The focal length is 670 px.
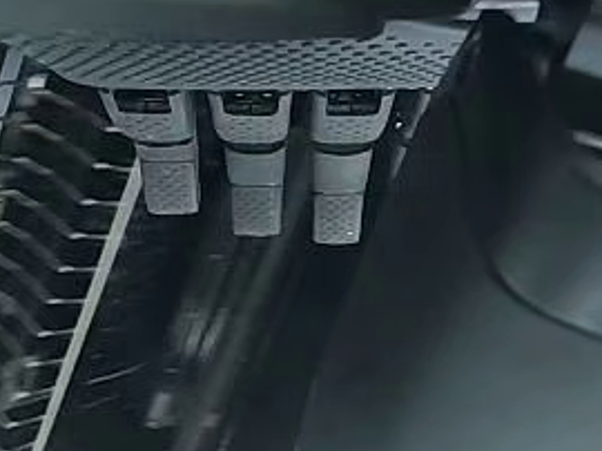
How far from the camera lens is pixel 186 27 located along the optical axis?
0.067m

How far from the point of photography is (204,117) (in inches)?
7.11

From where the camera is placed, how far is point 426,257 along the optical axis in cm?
6.1

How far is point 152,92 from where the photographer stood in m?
0.133

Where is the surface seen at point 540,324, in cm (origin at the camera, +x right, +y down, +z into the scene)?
(2.0, 0.8, 5.6)

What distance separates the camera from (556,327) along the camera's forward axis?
5.6 centimetres

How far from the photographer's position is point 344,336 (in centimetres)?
7.0

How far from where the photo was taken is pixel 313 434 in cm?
7.5

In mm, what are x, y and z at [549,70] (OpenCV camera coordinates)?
(20, -12, 54)

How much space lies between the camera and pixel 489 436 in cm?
6.2

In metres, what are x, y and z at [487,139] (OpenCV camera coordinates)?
(0.016, -0.007, 0.056)

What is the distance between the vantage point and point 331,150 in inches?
6.34

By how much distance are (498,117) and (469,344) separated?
0.065ft
